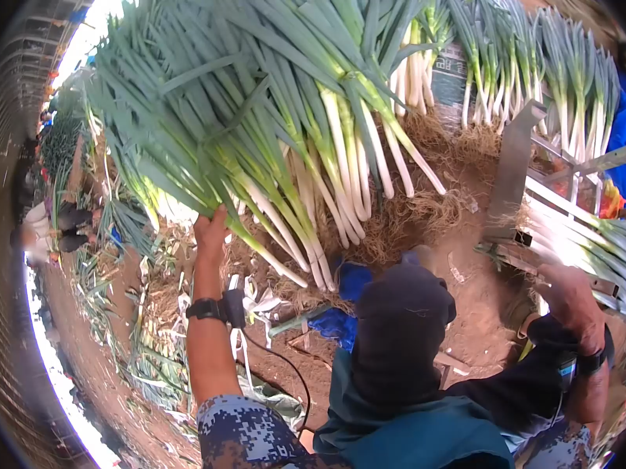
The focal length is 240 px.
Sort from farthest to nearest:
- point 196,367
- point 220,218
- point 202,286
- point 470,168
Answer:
1. point 470,168
2. point 220,218
3. point 202,286
4. point 196,367

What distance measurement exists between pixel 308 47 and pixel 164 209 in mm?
942

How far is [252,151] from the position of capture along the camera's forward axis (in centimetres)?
55.7

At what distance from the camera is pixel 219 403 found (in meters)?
0.238

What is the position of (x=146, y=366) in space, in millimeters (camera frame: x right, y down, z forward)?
(-934, 733, 950)

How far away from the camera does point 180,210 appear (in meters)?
0.943

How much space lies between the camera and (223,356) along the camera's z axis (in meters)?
0.328

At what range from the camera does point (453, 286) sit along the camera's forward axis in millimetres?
631

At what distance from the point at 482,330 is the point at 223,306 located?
0.749 m

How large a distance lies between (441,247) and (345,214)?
0.302 m

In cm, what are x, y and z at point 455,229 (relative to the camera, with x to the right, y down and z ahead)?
(42.2, -1.6, 62.3)

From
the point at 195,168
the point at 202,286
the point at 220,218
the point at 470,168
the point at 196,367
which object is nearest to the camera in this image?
the point at 196,367

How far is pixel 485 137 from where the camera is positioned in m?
0.546

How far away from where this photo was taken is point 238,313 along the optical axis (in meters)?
0.382

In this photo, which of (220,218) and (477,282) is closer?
(220,218)

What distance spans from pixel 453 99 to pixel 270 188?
669mm

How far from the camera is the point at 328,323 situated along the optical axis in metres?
0.738

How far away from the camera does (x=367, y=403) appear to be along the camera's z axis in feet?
0.984

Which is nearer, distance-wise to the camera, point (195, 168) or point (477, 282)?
point (195, 168)

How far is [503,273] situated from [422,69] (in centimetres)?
68.3

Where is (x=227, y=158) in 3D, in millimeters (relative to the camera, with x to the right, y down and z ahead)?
(-213, -190, 555)

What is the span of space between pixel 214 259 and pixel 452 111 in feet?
2.628

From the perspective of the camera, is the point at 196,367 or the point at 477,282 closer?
the point at 196,367
